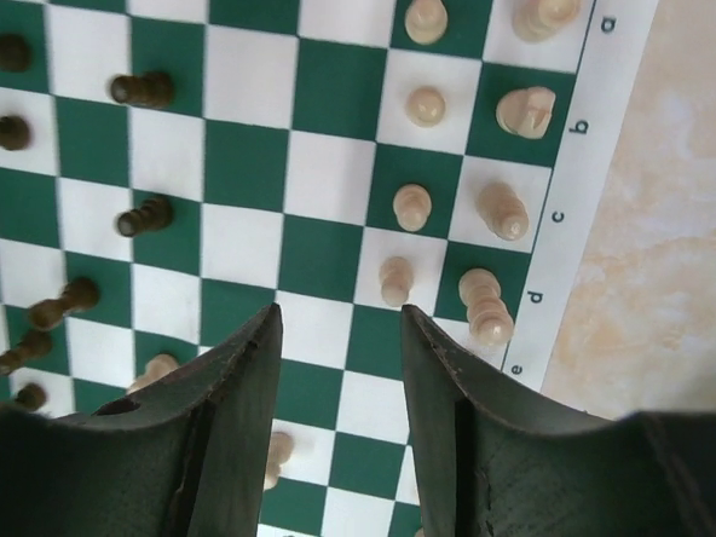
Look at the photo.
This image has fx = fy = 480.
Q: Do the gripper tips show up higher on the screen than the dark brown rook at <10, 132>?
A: No
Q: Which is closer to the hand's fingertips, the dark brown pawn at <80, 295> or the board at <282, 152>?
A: The board
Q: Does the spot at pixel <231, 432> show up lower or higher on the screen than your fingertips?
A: Lower
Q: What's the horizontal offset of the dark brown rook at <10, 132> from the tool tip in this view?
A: Left by 5.8 in
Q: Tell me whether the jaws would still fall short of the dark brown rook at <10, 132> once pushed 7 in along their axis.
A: No
